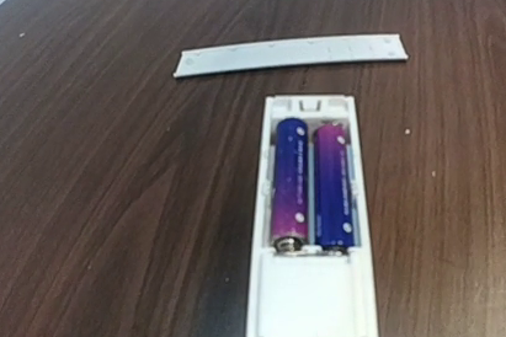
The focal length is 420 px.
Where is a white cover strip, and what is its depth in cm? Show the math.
Location: (378, 47)
Endpoints: (179, 63), (401, 45)
Span in pixels = √((401 − 179)² + (63 − 45)²) = 223 px
Physical span ≈ 14.9 cm
Depth = focal length × physical span / span in pixels = 420 × 14.9 / 223 = 28.1 cm
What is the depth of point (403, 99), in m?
0.228
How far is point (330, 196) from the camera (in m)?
0.109
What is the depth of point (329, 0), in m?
0.318
